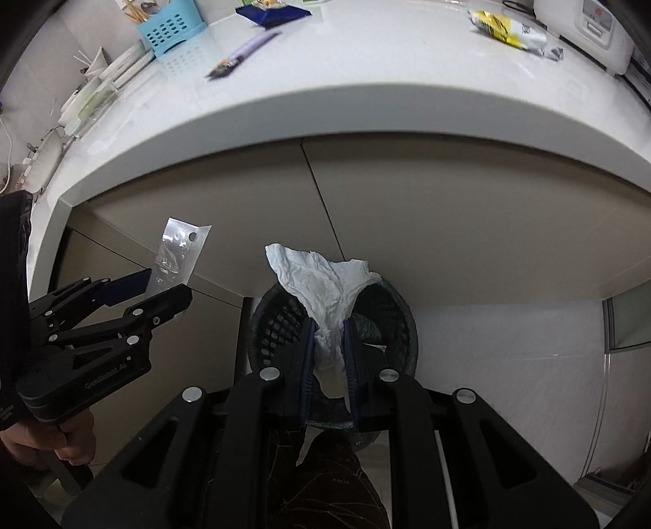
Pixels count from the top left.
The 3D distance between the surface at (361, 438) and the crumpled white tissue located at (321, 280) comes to 31.9 inches.
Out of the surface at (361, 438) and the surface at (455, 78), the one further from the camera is the surface at (361, 438).
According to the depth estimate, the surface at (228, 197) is 10.3 inches from the camera.
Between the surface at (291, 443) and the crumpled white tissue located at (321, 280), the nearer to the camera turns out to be the crumpled white tissue located at (321, 280).
